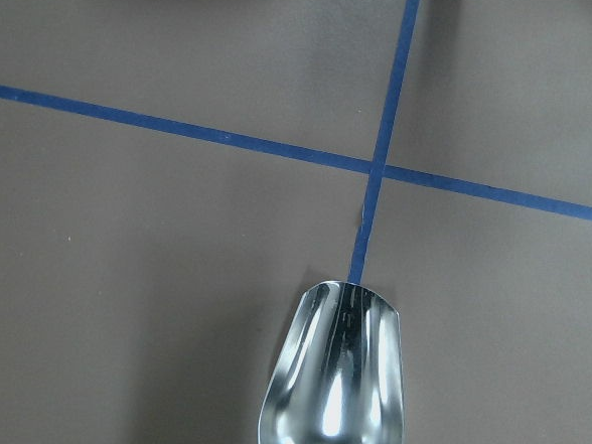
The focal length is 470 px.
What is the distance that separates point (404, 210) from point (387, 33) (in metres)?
0.139

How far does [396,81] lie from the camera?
0.361 metres

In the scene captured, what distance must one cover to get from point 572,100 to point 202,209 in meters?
0.296

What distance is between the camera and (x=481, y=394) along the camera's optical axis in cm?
34.5

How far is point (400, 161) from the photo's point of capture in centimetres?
35.7

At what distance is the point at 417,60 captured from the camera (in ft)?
1.188

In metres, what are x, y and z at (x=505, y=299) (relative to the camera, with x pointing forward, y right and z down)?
(0.350, 0.157, 0.058)

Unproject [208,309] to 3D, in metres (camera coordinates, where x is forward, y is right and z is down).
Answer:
(0.350, -0.066, 0.066)

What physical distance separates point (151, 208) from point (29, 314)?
0.121m

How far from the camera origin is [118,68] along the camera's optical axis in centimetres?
36.2

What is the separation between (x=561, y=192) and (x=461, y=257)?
9.1 centimetres

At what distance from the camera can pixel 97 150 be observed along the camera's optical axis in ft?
1.173

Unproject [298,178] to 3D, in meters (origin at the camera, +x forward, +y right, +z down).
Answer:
(0.356, 0.002, -0.033)

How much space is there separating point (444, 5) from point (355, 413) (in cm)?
31.2

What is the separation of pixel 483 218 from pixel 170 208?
238mm

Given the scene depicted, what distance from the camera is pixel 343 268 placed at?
35.2cm

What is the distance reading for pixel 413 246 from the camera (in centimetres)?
35.3

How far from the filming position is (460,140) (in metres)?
0.358
